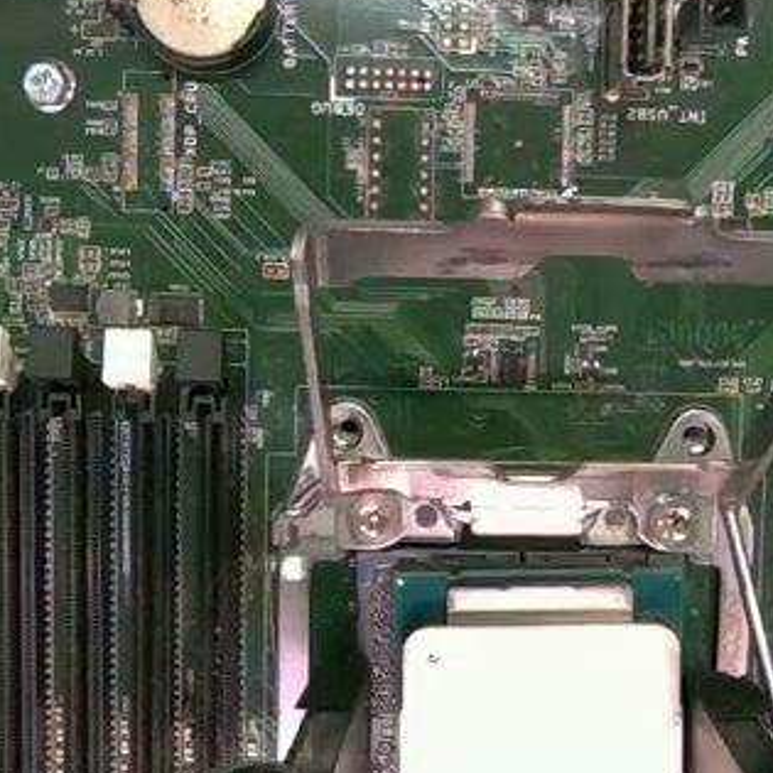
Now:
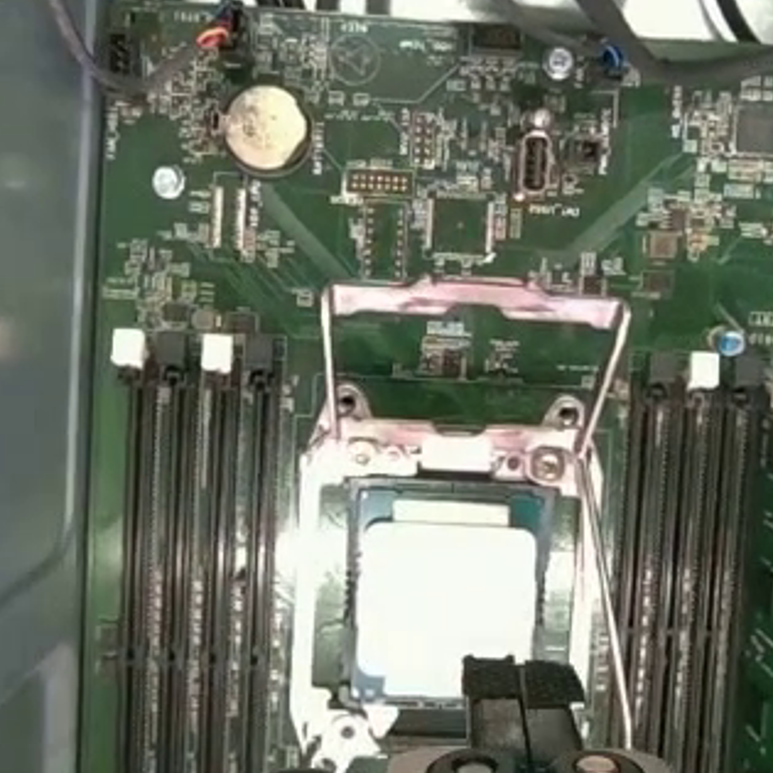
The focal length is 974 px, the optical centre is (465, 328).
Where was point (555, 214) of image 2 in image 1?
[670, 122]
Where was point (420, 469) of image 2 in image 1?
[469, 535]
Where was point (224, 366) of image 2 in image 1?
[141, 380]
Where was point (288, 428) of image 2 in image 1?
[257, 474]
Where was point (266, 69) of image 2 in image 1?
out of view
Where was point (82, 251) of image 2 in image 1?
out of view
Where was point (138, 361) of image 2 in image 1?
out of view
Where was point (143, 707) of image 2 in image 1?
out of view
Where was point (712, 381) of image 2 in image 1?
out of view
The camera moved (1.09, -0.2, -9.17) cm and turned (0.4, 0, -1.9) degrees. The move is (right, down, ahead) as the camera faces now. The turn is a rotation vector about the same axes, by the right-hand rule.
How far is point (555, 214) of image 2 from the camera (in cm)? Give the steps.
Same point in image 1: (670, 122)
Lens distortion: small
Without the rotation = (670, 122) rotated by (-0.4, 0, 1.9) degrees = (676, 136)
Parallax in x = 676 - 555 = 121 px
Pixels from centre = 676 - 465 = 211 px
Depth = (focal length × move right - pixels from centre × move ahead) / parallax = (974 × 1.09 - 211 × (-9.17)) / 121 = (1061.66 - (-1934.87)) / 121 = 2996.53 / 121 = 24.8 cm
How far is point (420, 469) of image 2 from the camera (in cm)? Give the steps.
Same point in image 1: (469, 535)
Lens distortion: small
Without the rotation = (469, 535) rotated by (-0.4, 0, 1.9) degrees = (462, 542)
Parallax in y = 542 - 469 = 73 px
Pixels from centre = 542 - 328 = 214 px
Depth = (focal length × move down - pixels from centre × move ahead) / parallax = (974 × (-0.2) - 214 × (-9.17)) / 73 = (-194.8 - (-1962.38)) / 73 = 1767.58 / 73 = 24.2 cm
